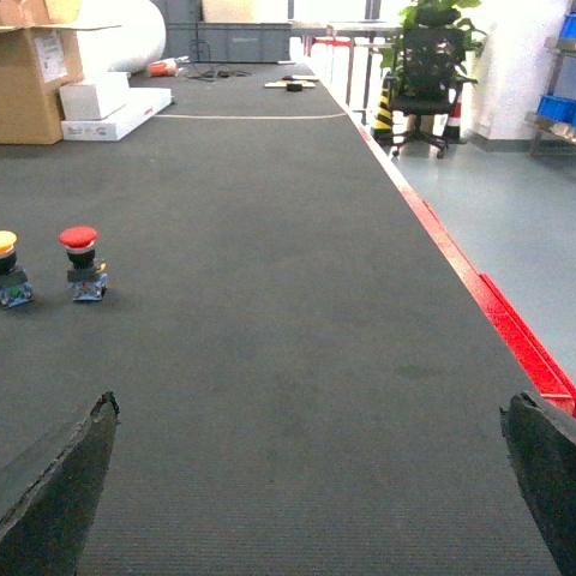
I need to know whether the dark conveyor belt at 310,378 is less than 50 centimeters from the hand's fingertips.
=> Yes.
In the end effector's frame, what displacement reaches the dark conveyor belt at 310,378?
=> Right 2.7 centimeters, then down 21.3 centimeters, then forward 26.7 centimeters.
